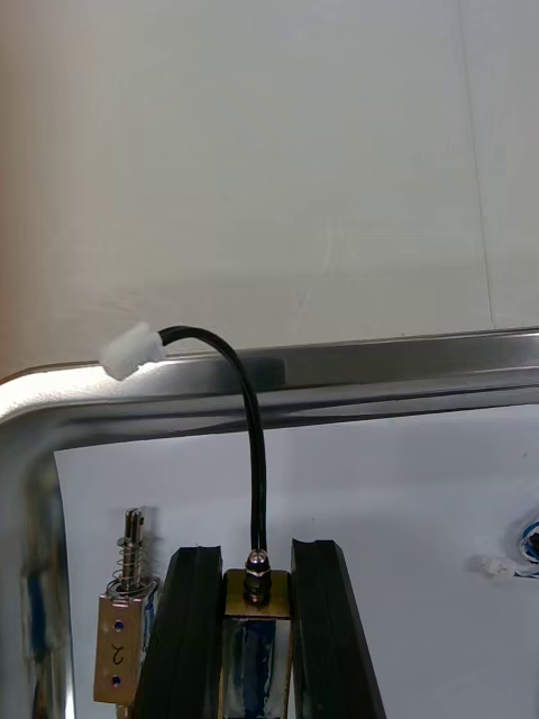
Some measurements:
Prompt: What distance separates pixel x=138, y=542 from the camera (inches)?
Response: It's about 5.3 inches away.

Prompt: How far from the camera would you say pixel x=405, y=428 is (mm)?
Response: Estimated at 147 millimeters.

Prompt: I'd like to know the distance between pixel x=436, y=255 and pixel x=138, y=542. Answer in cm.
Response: Somewhere around 13.8 centimeters.

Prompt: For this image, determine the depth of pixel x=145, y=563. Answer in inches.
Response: 5.5 inches, roughly.

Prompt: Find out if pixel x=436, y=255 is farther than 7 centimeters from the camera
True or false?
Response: true

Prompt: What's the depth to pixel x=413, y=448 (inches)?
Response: That's 5.8 inches.

